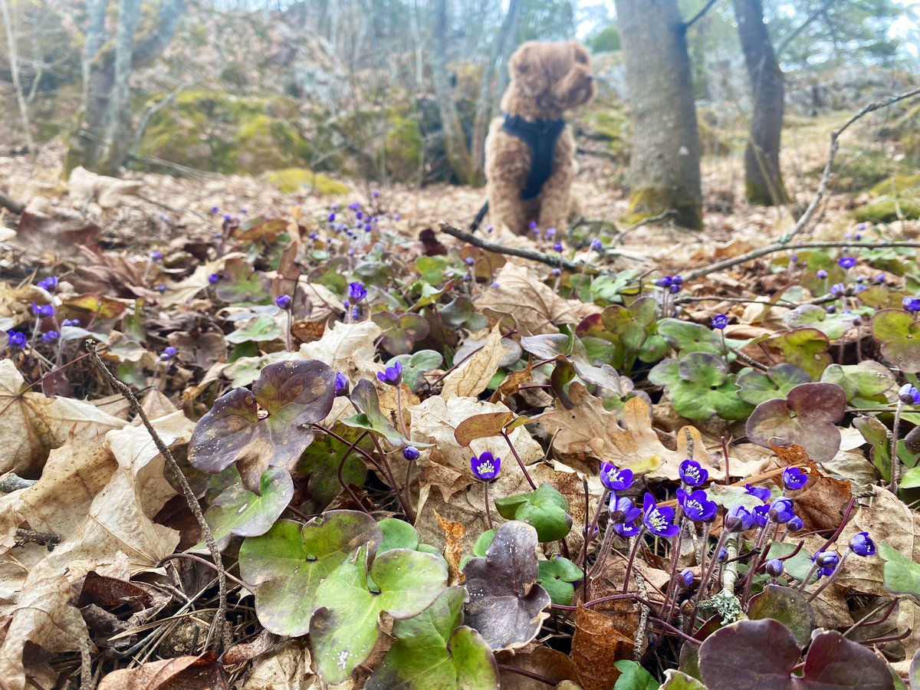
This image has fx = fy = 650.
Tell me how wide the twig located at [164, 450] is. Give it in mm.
Around 4 mm, I'd say.
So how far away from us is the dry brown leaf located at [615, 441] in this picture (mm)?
The depth is 373 mm.
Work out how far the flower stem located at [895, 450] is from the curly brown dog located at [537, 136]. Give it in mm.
I'd say 1050 mm.
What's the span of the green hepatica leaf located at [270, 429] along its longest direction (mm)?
It's 80 mm long.
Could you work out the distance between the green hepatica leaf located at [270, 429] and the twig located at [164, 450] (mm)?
My estimate is 52 mm.
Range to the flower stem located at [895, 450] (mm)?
Approximately 337 mm.
